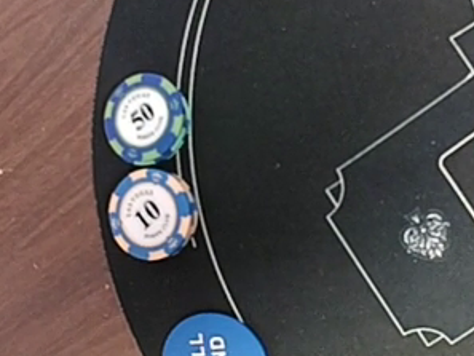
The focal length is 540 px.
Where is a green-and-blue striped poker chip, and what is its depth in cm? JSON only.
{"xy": [146, 118], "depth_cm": 23.3}
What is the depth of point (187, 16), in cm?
24.8
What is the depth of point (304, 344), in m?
0.211
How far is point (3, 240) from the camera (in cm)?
25.8
